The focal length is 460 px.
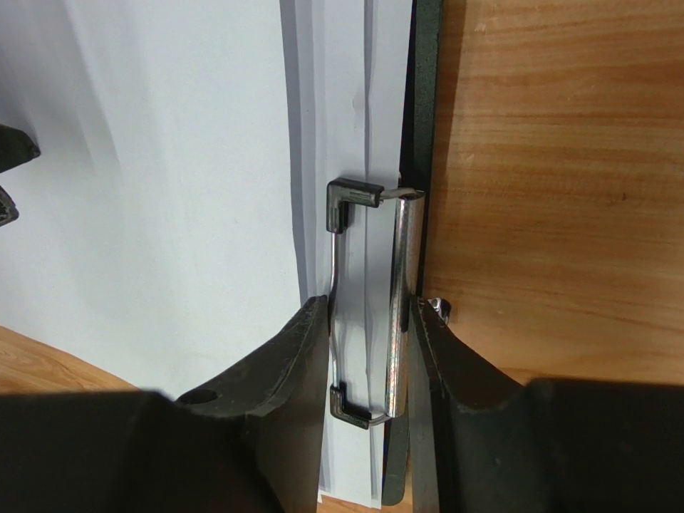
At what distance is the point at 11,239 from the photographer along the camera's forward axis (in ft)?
0.893

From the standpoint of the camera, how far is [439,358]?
91 mm

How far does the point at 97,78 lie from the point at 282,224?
93mm

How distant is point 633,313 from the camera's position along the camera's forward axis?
0.409 ft

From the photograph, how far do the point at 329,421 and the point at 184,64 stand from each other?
151 mm

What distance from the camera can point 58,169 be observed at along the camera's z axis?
0.720 feet

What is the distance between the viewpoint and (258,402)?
69mm

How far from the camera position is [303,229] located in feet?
0.543

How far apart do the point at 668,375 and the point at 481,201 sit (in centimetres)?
7.5

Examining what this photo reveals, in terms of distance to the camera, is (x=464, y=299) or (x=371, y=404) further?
(x=371, y=404)

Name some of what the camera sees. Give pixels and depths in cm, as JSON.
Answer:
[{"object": "open folder", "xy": [427, 64], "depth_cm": 11.9}]

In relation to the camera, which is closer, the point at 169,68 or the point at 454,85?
the point at 454,85

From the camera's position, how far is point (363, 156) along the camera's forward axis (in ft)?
0.455

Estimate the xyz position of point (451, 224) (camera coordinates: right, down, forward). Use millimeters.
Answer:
(34, -10, 139)

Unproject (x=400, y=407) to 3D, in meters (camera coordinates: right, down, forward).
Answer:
(0.022, 0.056, 0.168)

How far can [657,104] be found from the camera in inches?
3.97

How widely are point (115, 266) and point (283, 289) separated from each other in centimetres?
10.4
